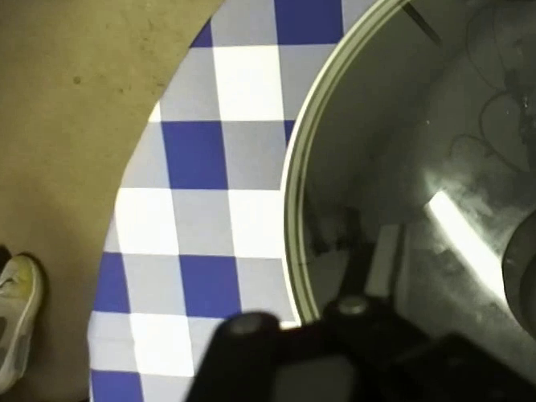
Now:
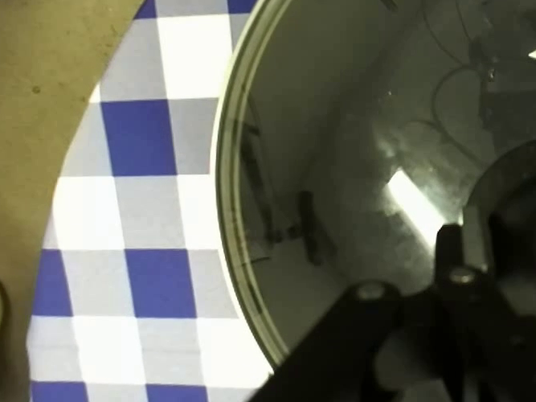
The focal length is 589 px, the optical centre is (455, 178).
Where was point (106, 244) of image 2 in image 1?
[162, 250]
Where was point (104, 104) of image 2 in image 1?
[163, 124]
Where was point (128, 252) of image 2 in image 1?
[182, 257]
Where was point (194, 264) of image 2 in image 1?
[242, 271]
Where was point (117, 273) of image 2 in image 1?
[172, 276]
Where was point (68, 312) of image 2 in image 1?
[126, 309]
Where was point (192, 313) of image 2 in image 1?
hidden
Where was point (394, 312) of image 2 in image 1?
on the gripper
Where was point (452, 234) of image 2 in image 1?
moved
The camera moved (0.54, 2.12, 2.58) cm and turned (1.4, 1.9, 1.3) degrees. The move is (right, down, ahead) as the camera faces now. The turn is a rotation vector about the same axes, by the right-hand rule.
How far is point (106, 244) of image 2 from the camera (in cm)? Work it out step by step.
Match in image 1: (162, 250)
Lens distortion: small
Without the rotation = (162, 250) rotated by (-1.4, -1.9, -1.3) degrees = (138, 273)
Disparity in x = 138 − 106 = 32 px
Pixels from centre = 138 − 455 = -317 px
Depth = (focal length × move right − pixels from centre × move ahead) ÷ disparity = (589 × 0.54 − (-317) × 2.58) ÷ 32 = (318.06 − (-817.86)) ÷ 32 = 1135.92 ÷ 32 = 35.5 cm
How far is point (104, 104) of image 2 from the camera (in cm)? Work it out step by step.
Match in image 1: (163, 124)
Lens distortion: small
Without the rotation = (163, 124) rotated by (-1.4, -1.9, -1.3) degrees = (138, 145)
Disparity in y = 145 − 104 = 41 px
Pixels from centre = 145 − 178 = -33 px
Depth = (focal length × move down − pixels from centre × move ahead) ÷ disparity = (589 × 2.12 − (-33) × 2.58) ÷ 41 = (1248.68 − (-85.14)) ÷ 41 = 1333.82 ÷ 41 = 32.5 cm
